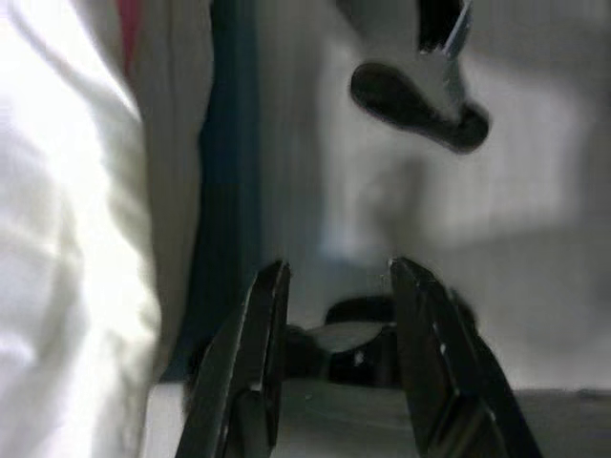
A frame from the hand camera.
How far into the scene is the point at (x=253, y=421), counting from the camera? A rough figure will do. 7 cm
If you stretched a string from the point at (x=361, y=175) straight to the point at (x=446, y=354), how long would it be? A rough figure will do. 49 cm
Does the point at (x=128, y=189) appear deeper in the image than the point at (x=361, y=175)? no
Please compare the point at (x=360, y=135) and the point at (x=241, y=442) and say which is nearer to the camera. the point at (x=241, y=442)
Distance from camera to the point at (x=446, y=354): does it exceed 10 cm? no
How far is the point at (x=282, y=344) from where the picture was taken? A rough figure will do. 9 cm
Please give distance of the point at (x=282, y=344) from the point at (x=253, y=421). A rough figure will do. 2 cm
Tell me how far it is between the point at (x=241, y=442) and the point at (x=360, y=135). A rough figure will do. 52 cm
